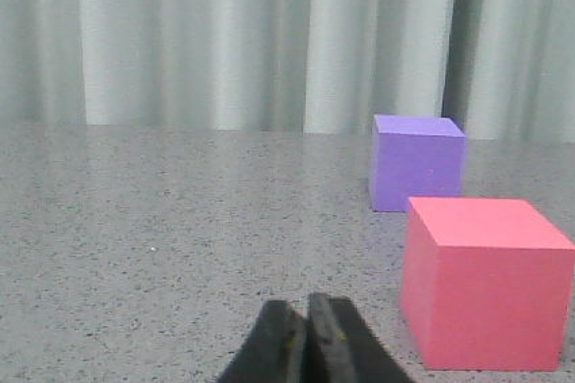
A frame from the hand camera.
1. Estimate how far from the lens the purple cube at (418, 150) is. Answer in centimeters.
47.3cm
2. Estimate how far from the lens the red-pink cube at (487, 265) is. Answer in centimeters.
28.3cm
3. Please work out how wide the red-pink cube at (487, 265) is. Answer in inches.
3.2in
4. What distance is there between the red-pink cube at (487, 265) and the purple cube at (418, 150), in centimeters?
20.0cm
